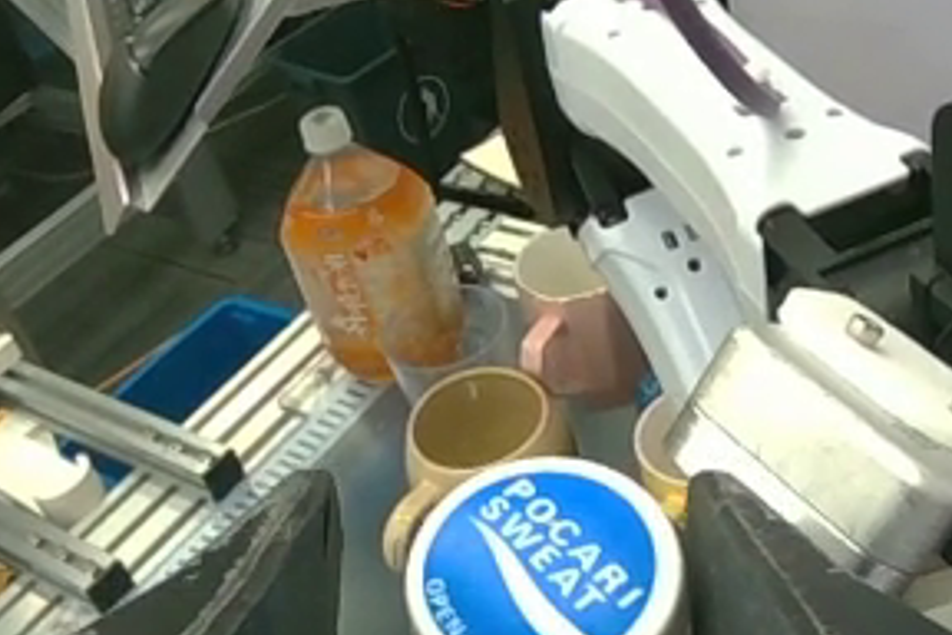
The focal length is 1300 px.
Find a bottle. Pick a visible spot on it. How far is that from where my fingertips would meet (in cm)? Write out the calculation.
Where the fingertips would meet: at (500, 484), depth ≈ 14.9 cm
Bottle: at (365, 249), depth ≈ 85.3 cm
Ahead = object depth − fingertip depth = 85.3 − 14.9 = 70.4 cm
Right of the fingertips ≈ -9.7 cm
Down from the fingertips ≈ -6.2 cm
Straight-line distance = √(ahead² + right² + down²) = √(70.4² + (-9.7)² + (-6.2)²) = 71.3 cm
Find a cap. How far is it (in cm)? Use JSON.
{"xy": [543, 573], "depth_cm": 13.3}
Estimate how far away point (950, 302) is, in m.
0.270
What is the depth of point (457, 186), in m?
1.116
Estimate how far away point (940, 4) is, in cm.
68.5
